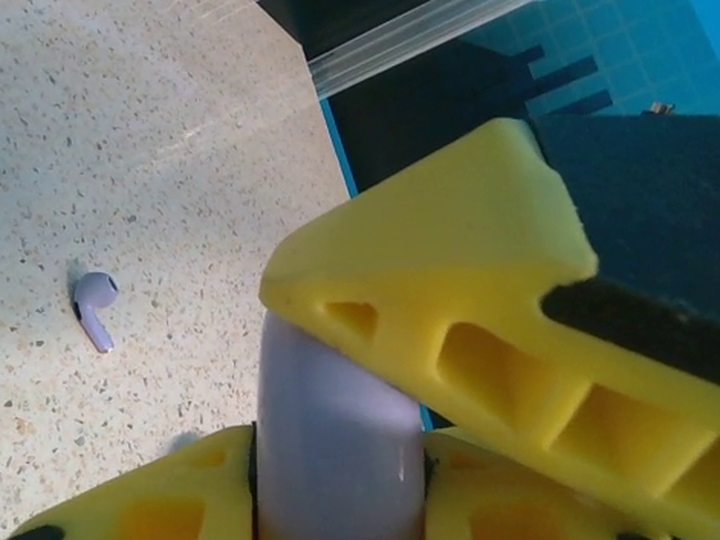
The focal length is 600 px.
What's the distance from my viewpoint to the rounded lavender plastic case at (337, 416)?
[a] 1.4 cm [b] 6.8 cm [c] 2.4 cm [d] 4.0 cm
[b] 6.8 cm
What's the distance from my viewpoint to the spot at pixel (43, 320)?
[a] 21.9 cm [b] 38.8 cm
[a] 21.9 cm
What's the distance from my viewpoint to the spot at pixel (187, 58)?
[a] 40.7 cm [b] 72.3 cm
[a] 40.7 cm
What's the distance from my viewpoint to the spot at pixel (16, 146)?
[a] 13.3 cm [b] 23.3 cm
[b] 23.3 cm
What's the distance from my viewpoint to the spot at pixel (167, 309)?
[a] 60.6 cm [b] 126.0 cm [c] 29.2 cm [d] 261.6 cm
[c] 29.2 cm
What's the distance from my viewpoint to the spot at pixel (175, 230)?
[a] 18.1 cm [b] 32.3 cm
[b] 32.3 cm
